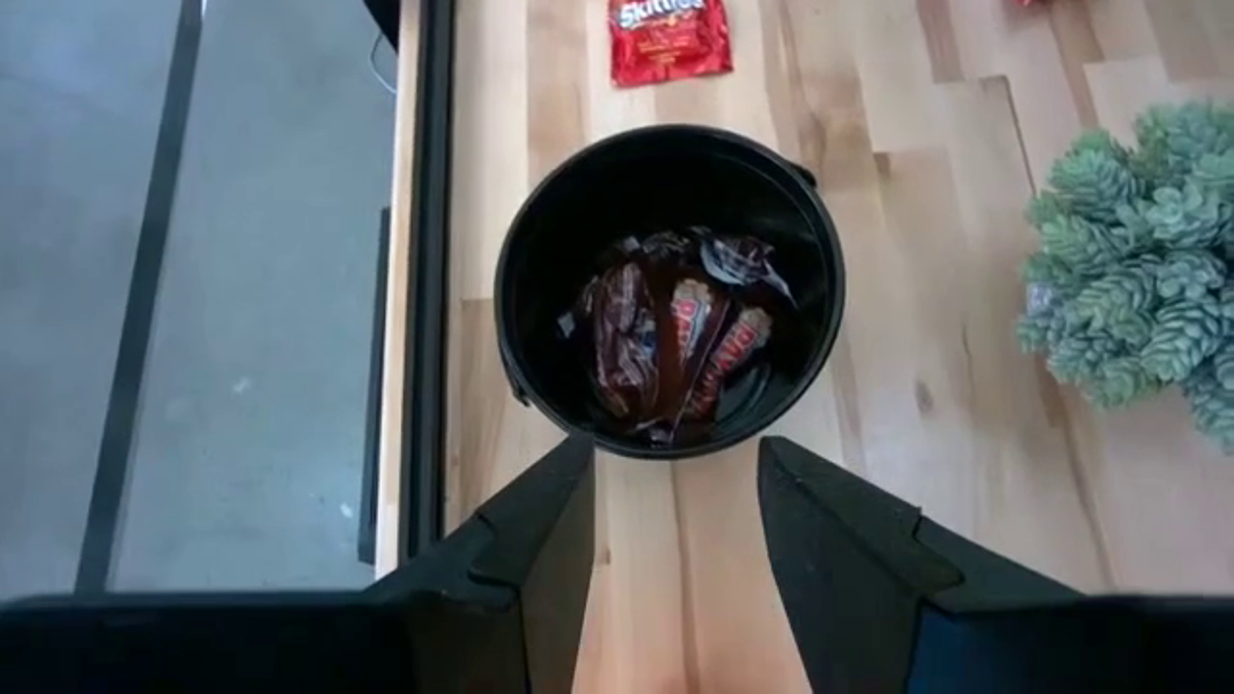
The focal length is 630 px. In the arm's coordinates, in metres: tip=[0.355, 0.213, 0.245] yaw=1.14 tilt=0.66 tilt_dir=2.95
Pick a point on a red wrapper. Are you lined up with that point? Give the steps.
Red wrapper: pixel (670, 31)
Where the gripper would land if lowered straight down: (727, 514)
Offset right in the picture ≈ -0.020 m
Offset up in the picture ≈ 0.308 m
Picture right, in the arm's axes = (cos(yaw), sin(yaw)) = (cos(1.14), sin(1.14)) = (0.418, 0.909)
Picture up, in the arm's axes = (-sin(yaw), cos(yaw)) = (-0.909, 0.418)
Move = offset right * picture right + offset up * picture up = -0.020 * (0.418, 0.909) + 0.308 * (-0.909, 0.418) = (-0.288, 0.111) m
New position = tip + move = (0.355, 0.213) + (-0.288, 0.111) = (0.067, 0.324) m
Distance to move = sqrt((-0.288)^2 + 0.111^2) = 0.309 m
Lined up (within 0.02 m)? 0.309 >= 0.02, so no
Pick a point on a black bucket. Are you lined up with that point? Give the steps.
Black bucket: pixel (670, 176)
Where the gripper would land if lowered straight down: (727, 514)
Offset right in the picture ≈ -0.016 m
Offset up in the picture ≈ 0.154 m
Picture right, in the arm's axes = (cos(yaw), sin(yaw)) = (cos(1.14), sin(1.14)) = (0.418, 0.909)
Picture up, in the arm's axes = (-sin(yaw), cos(yaw)) = (-0.909, 0.418)
Move = offset right * picture right + offset up * picture up = -0.016 * (0.418, 0.909) + 0.154 * (-0.909, 0.418) = (-0.147, 0.050) m
New position = tip + move = (0.355, 0.213) + (-0.147, 0.050) = (0.208, 0.263) m
Distance to move = sqrt((-0.147)^2 + 0.050^2) = 0.155 m
Lined up (within 0.02 m)? 0.155 >= 0.02, so no
